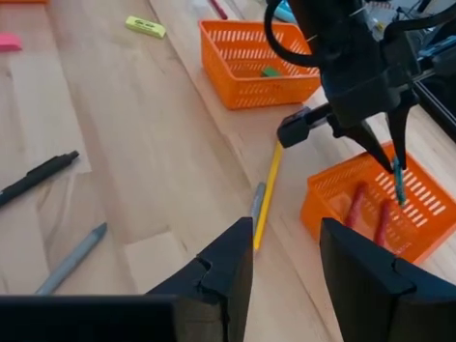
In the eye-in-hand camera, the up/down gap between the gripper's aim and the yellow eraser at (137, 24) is 99mm up.
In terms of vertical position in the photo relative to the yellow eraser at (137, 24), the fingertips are further down.
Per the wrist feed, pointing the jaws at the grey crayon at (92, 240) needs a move down.
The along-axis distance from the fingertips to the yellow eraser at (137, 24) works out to 366mm.
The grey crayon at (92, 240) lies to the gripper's left.
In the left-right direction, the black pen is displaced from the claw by 187mm left.
